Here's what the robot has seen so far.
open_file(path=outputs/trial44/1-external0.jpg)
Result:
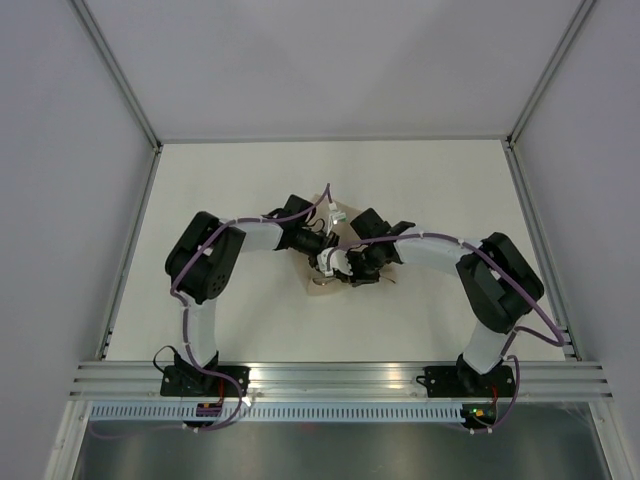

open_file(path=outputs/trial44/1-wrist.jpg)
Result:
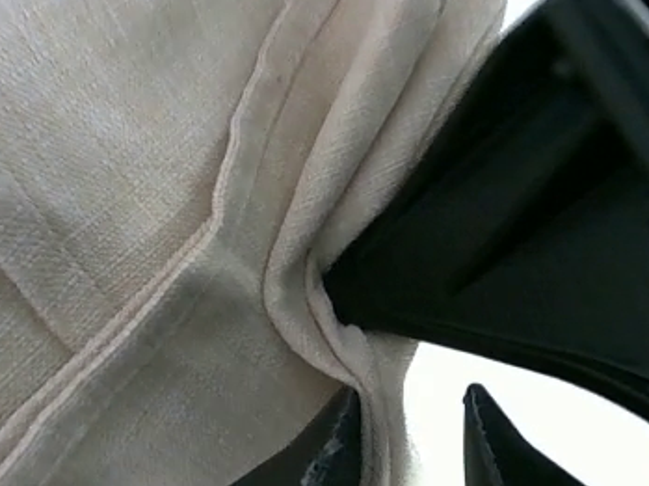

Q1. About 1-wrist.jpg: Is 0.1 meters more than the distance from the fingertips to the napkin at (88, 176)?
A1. Yes.

